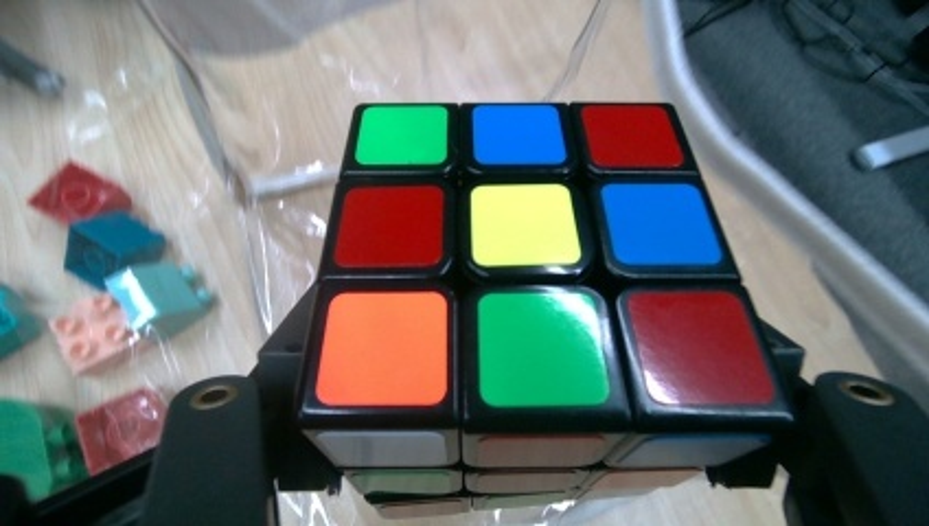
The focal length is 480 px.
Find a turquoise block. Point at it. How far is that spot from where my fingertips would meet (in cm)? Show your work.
Where the fingertips would meet: pixel (501, 291), depth ≈ 11.2 cm
Turquoise block: pixel (156, 290), depth ≈ 24.0 cm
Ahead = object depth - fingertip depth = 24.0 - 11.2 = 12.8 cm
Right of the fingertips ≈ -16.4 cm
Down from the fingertips ≈ 0.7 cm
Total distance = sqrt(ahead^2 + right^2 + down^2) = sqrt(12.8^2 + (-16.4)^2 + 0.7^2) = 20.8 cm
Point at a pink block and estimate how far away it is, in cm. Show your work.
Location: (90, 332)
Opposite edges: (77, 302), (108, 365)
Apparent size = sqrt((108 - 77)^2 + (365 - 302)^2) = 70 px
Real size ≈ 3.6 cm
Distance from the camera = focal length * real size / apparent size = 480 * 3.6 / 70 = 24.7 cm
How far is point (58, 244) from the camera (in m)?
0.265
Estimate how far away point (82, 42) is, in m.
0.311
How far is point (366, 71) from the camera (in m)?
0.343
